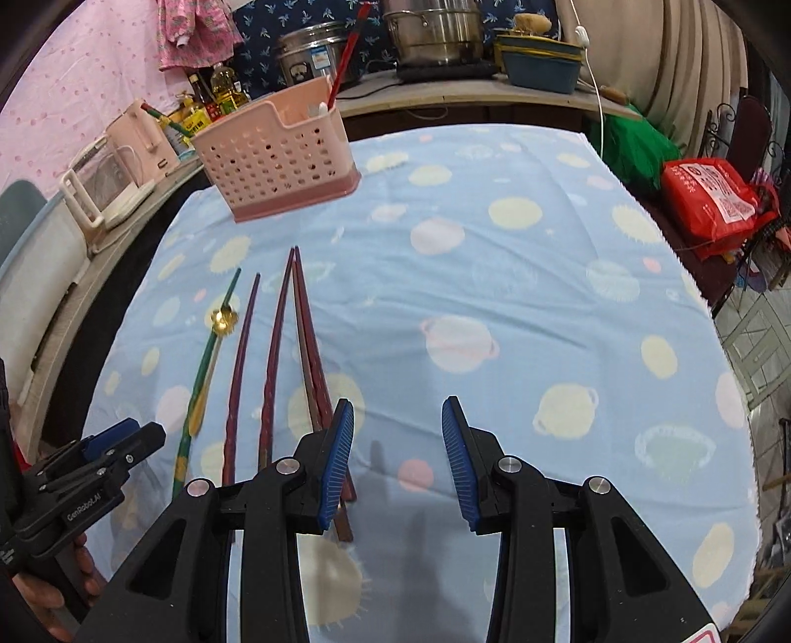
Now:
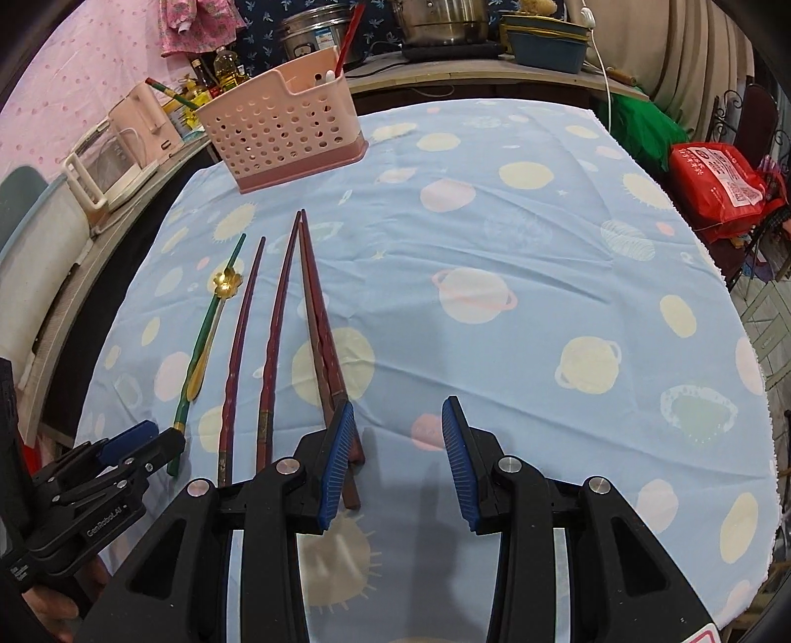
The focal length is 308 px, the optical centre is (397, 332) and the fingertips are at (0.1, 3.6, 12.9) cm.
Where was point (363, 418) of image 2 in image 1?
[354, 461]
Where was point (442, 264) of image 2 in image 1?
[430, 311]
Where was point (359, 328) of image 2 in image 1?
[351, 374]
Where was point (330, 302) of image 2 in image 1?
[324, 347]
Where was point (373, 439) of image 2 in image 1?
[364, 480]
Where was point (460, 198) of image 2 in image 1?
[449, 239]
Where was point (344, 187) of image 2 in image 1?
[337, 224]
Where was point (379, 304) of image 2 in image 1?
[370, 351]
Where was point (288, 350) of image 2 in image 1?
[284, 393]
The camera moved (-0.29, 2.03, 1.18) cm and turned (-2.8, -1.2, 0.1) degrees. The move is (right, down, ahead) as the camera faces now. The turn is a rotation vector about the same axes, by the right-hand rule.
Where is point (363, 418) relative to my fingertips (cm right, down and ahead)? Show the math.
Match in image 1: (354, 461)
Lens distortion: too large to triangulate
Estimated depth ≈ 15.5 cm
Right of the camera ≈ -1.8 cm
Down from the camera ≈ 4.5 cm
Offset = (right, down, depth) - fingertips = (-1.8, 4.5, 15.5) - (0.1, 3.6, 12.9) = (-1.9, 0.9, 2.6) cm
Would closing now pinch that exact spot? no
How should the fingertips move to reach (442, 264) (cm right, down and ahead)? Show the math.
Match in image 1: (430, 311)
Lens distortion: small
With the camera's turn undone = (430, 311) rotated by (2.8, 1.2, -0.1) degrees = (437, 296)
Parallax in y = 296 - 264 = 32 px
Pixels from centre = 296 - 332 = -36 px
Depth = (focal length · move down - pixels from centre · move ahead) / parallax = (308 · 2.03 - (-36) · 1.18) / 32 = (625.24 - (-42.48)) / 32 = 667.72 / 32 = 20.9 cm
Right of the camera = (x - centre x) · depth / focal length = (442 - 397) · 20.9 / 308 = 3.1 cm
Down from the camera = (y - centre y) · depth / focal length = (264 - 332) · 20.9 / 308 = -4.6 cm
Offset = (right, down, depth) - fingertips = (3.1, -4.6, 20.9) - (0.1, 3.6, 12.9) = (3.0, -8.2, 8.0) cm
Would closing now pinch that exact spot? no
